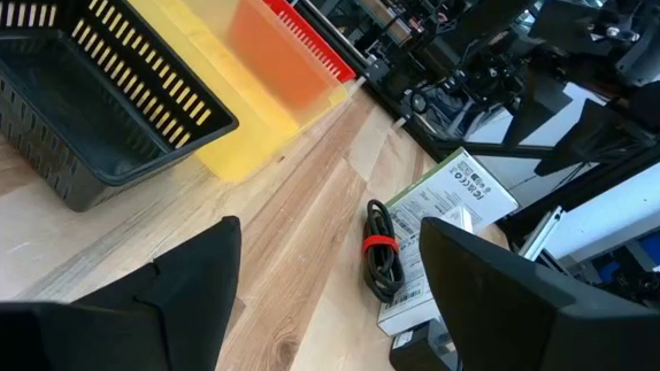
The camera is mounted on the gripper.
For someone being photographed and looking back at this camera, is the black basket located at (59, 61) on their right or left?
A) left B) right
B
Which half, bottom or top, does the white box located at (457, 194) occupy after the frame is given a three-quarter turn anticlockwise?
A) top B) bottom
B
